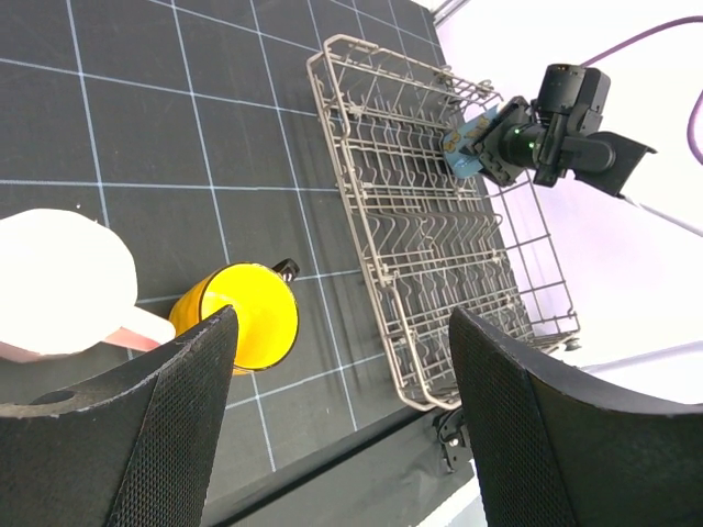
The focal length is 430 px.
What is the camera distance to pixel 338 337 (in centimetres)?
49.5

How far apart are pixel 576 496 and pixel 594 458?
0.012 m

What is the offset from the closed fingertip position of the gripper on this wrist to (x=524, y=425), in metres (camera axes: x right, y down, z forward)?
(0.038, 0.014, -0.063)

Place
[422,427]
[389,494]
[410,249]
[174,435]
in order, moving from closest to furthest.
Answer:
[174,435] → [389,494] → [422,427] → [410,249]

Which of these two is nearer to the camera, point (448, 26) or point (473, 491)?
point (473, 491)

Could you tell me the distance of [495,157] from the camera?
599mm

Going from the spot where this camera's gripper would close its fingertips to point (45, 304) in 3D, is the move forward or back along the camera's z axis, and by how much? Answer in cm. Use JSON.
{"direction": "forward", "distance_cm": 8.1}

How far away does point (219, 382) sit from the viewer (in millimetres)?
125

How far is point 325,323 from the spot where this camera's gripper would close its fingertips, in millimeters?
344

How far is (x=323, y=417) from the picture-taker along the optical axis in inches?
17.87

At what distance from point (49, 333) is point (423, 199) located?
0.533m

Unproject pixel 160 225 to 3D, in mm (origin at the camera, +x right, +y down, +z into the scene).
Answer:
(-177, -37, 397)

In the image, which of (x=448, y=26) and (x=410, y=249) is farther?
(x=448, y=26)

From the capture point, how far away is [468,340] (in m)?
0.125

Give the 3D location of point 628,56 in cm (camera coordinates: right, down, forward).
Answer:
(45.3, -34.3, 69.8)

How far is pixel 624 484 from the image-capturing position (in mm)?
59

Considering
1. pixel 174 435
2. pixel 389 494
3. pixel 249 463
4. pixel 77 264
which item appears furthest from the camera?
pixel 389 494

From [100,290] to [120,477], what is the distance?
210mm

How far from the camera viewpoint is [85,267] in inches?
9.75

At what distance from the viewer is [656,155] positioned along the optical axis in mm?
426

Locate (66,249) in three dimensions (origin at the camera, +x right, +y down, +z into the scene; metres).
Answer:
(-0.163, -0.009, 0.244)

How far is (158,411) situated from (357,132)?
570 mm

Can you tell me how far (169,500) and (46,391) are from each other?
288 mm

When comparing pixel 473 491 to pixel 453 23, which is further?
pixel 453 23

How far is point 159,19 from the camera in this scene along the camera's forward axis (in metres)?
0.457

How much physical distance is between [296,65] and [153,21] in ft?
0.602

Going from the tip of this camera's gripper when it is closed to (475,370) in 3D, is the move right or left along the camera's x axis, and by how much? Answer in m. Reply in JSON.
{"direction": "right", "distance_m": 0.037}
